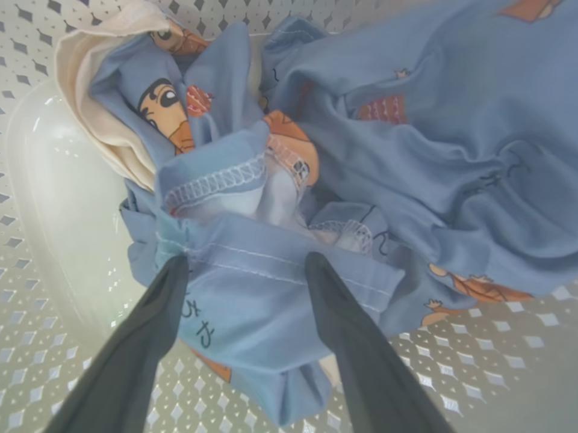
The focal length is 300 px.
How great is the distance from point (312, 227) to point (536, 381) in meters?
0.12

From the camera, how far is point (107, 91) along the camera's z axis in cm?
11.9

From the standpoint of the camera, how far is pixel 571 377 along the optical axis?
127 mm

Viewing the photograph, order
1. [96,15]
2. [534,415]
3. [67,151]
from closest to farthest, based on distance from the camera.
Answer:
1. [96,15]
2. [534,415]
3. [67,151]

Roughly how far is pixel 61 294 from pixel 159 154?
115 millimetres

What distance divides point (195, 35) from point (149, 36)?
2.6 centimetres

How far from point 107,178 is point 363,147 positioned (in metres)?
0.15

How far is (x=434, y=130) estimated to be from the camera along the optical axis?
0.408 feet

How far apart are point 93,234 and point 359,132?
16.0 cm

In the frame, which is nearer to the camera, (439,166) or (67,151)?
(439,166)

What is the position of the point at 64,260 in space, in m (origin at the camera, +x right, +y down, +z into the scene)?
(-0.133, 0.026, 0.162)

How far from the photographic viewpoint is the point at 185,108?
0.381 ft

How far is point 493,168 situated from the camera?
0.12m

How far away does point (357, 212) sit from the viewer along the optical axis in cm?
12.6

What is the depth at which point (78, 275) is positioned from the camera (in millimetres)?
166

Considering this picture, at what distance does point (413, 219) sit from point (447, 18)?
0.260ft

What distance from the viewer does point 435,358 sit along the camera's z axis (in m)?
0.16

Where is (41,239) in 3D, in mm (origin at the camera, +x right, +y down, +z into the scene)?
(-141, 14, 154)

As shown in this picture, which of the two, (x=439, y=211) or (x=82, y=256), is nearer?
(x=439, y=211)

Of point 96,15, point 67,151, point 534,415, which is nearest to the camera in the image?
point 96,15

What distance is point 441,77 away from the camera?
0.12 m

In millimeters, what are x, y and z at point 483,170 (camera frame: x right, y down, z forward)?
(73, -18, 120)
